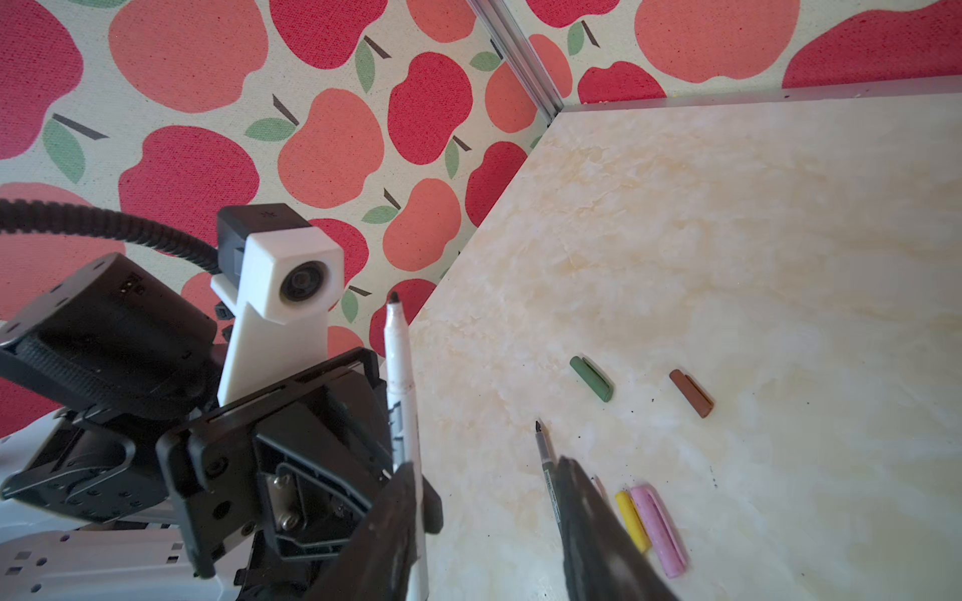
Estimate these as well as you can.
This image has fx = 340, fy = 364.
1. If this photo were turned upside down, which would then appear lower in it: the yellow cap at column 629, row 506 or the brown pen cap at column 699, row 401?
the brown pen cap
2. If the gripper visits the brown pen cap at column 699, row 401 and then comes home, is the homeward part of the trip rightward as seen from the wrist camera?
no
